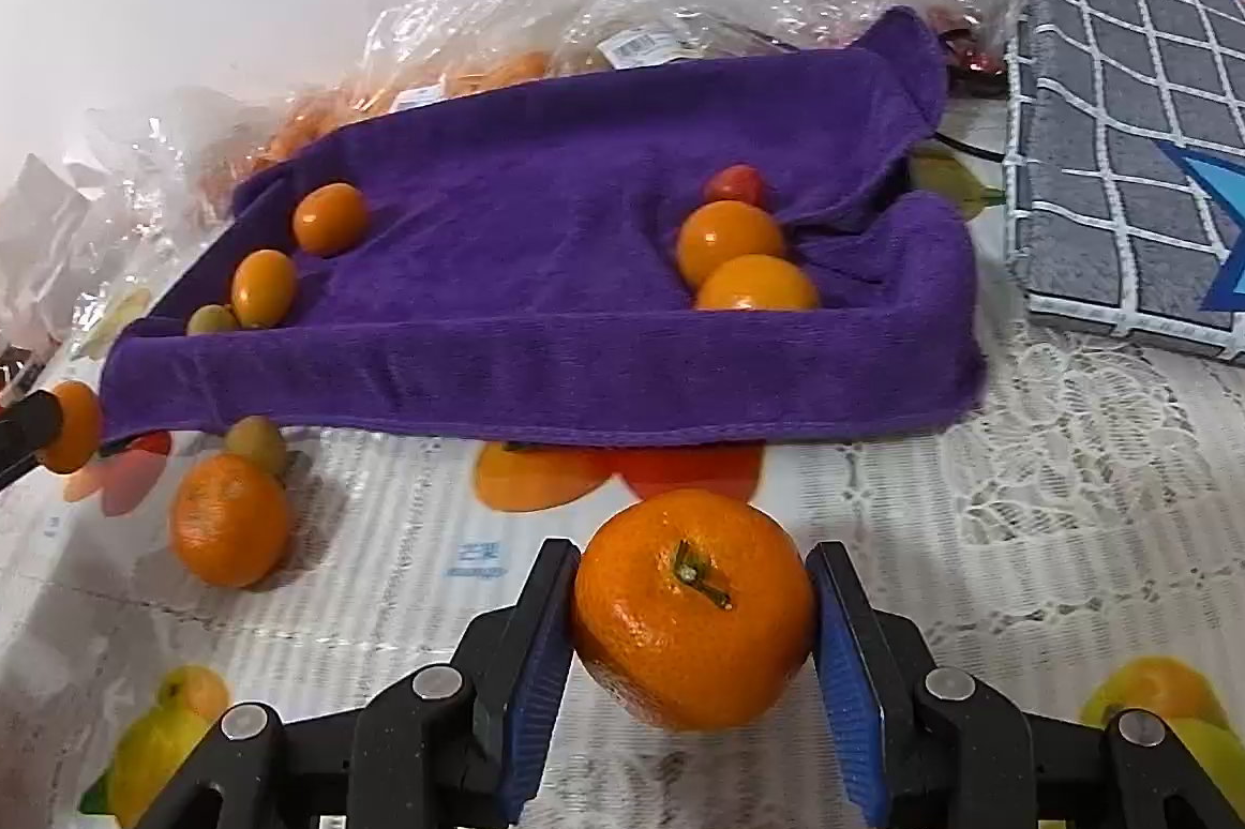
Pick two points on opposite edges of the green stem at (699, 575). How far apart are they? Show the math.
Real span: about 1.2 cm
Endpoints: (674, 554), (731, 602)
Apparent span = sqrt((731 - 674)^2 + (602 - 554)^2) = 75 px
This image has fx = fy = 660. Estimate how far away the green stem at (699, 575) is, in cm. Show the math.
Distance = focal length * real span / apparent span = 660 * 1.2 / 75 = 10.6 cm
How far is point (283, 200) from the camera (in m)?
0.311
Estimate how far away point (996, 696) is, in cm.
7.1
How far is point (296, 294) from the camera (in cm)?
27.1
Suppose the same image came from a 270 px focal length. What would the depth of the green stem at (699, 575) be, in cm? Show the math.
Distance = focal length * real span / apparent span = 270 * 1.2 / 75 = 4.3 cm
